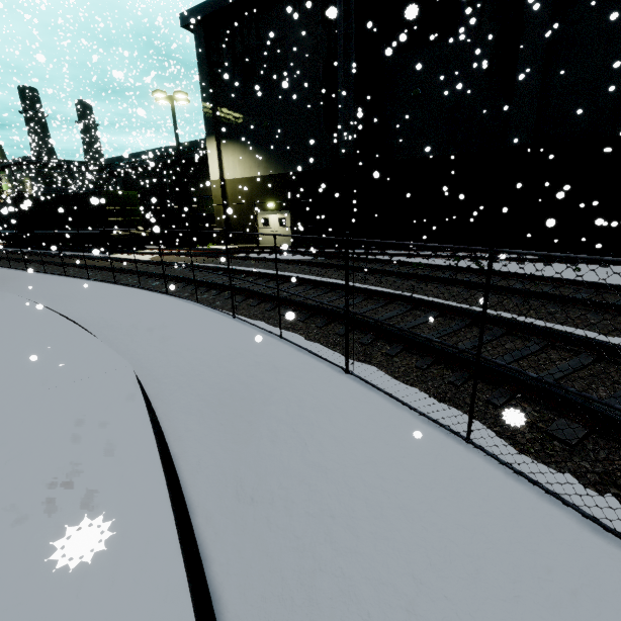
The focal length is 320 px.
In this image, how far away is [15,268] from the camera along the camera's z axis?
17.5 m

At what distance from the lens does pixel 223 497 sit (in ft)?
11.0

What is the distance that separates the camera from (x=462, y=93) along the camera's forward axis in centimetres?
1635

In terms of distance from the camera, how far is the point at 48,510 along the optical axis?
2.67m

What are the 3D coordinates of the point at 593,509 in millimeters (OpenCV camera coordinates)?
(2364, 1665, 2749)

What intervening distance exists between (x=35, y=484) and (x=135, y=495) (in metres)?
1.01

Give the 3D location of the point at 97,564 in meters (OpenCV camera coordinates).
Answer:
(-1.49, 1.77, 2.24)

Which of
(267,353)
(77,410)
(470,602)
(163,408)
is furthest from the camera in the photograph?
(267,353)

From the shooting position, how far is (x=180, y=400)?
16.0 ft

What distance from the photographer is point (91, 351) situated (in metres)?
5.87

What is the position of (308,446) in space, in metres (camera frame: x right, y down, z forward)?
(-0.02, 1.51, 3.59)

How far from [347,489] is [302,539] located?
1.87 ft

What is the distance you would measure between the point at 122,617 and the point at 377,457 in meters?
2.36

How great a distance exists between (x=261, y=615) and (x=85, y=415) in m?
3.06

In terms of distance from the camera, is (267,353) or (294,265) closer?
(267,353)

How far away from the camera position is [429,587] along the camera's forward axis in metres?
2.23

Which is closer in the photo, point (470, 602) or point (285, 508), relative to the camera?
point (470, 602)

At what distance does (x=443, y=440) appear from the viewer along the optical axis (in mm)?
3593

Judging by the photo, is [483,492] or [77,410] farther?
[77,410]

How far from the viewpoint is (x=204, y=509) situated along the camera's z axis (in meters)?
3.22

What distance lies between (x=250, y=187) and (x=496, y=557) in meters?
25.2

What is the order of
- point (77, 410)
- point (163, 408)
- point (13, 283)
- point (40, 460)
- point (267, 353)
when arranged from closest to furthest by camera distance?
1. point (40, 460)
2. point (77, 410)
3. point (163, 408)
4. point (267, 353)
5. point (13, 283)

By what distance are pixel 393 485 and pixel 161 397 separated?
3.61 meters
